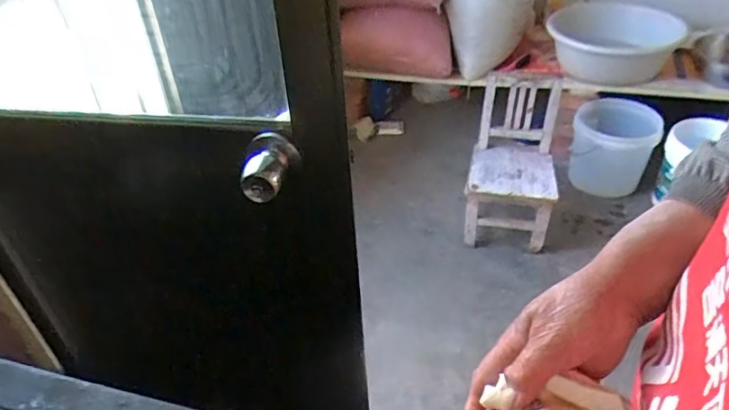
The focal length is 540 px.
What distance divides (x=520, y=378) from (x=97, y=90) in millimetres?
1523

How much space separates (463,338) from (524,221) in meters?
0.433

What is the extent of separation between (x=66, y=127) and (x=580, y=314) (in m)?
0.659

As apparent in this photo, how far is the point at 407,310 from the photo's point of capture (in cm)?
171.7

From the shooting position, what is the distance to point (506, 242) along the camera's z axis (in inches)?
72.42

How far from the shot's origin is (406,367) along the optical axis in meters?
1.527

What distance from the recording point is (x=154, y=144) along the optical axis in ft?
2.338

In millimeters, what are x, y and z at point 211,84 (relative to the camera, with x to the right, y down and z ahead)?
(-193, -151, 685)

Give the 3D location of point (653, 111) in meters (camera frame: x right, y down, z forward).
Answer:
(1.070, -0.348, 2.014)

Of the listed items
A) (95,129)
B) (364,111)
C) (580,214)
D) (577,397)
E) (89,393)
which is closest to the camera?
(577,397)

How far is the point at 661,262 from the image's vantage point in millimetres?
372

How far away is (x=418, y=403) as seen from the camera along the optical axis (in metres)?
1.438

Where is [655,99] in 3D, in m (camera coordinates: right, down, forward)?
(1.110, -0.403, 2.075)

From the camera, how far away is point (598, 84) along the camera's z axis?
2128 millimetres

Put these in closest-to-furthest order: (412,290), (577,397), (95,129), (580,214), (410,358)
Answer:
(577,397)
(95,129)
(410,358)
(412,290)
(580,214)

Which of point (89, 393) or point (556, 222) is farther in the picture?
point (556, 222)

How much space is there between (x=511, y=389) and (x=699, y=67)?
2222 millimetres

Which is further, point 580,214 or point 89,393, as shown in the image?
point 580,214

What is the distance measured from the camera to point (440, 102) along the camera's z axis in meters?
2.852

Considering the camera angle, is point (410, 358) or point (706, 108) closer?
point (410, 358)

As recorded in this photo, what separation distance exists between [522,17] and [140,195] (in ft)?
6.793

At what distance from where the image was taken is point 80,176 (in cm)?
77.8

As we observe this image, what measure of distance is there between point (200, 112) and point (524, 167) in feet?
4.256
